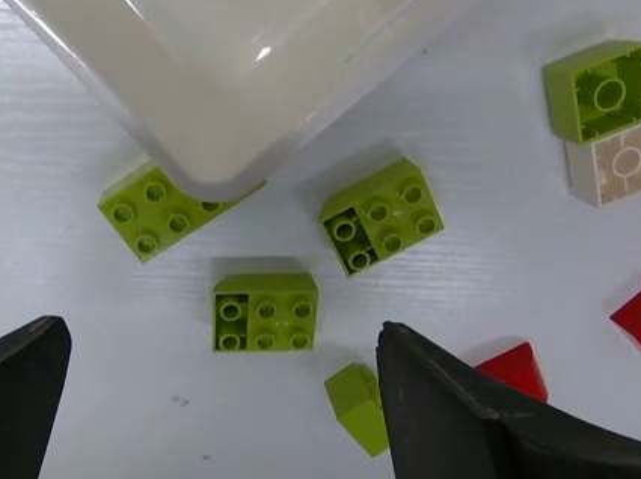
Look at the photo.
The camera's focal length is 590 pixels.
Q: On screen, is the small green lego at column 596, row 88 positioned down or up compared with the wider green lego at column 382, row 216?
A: up
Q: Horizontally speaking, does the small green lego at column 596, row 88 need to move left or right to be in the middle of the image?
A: left
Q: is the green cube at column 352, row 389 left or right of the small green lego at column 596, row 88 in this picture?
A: left
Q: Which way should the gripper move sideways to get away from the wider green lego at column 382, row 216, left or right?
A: left
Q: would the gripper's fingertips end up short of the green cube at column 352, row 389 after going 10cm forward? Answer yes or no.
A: No
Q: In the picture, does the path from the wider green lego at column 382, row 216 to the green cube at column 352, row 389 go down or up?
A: down
